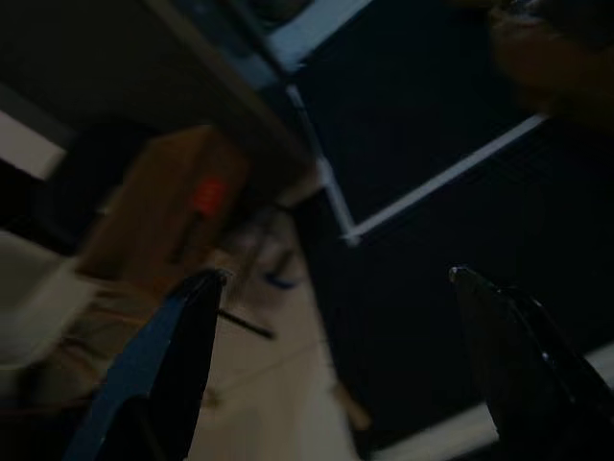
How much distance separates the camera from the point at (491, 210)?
It's about 94.7 centimeters away.
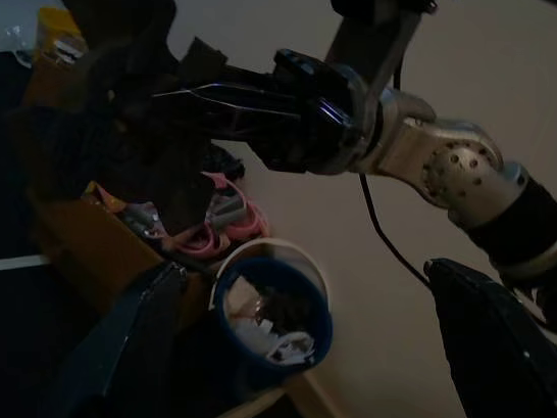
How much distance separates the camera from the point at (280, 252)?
It's about 104.2 centimeters away.
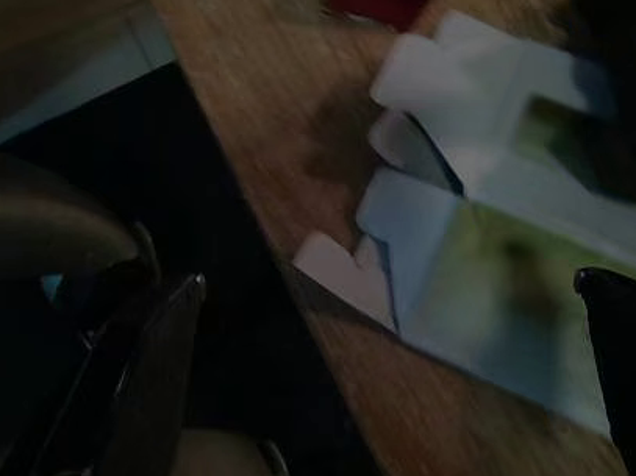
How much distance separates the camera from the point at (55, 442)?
It's about 7.0 centimeters away.
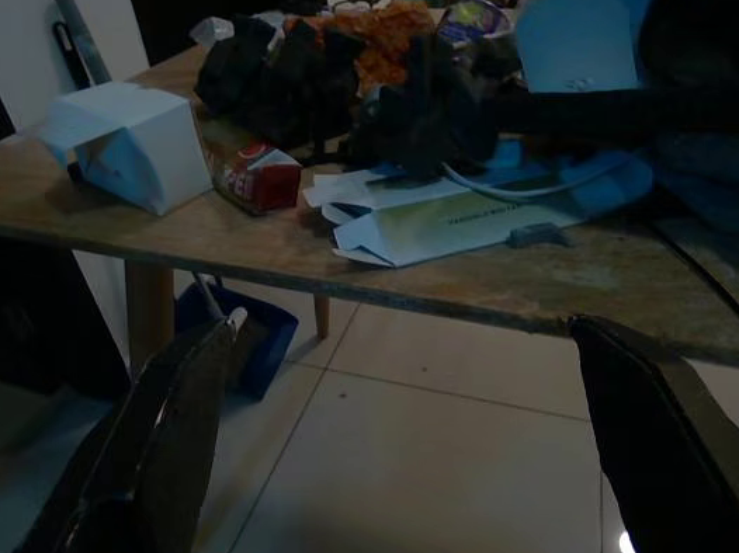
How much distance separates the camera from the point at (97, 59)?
It's about 94.0 centimeters away.
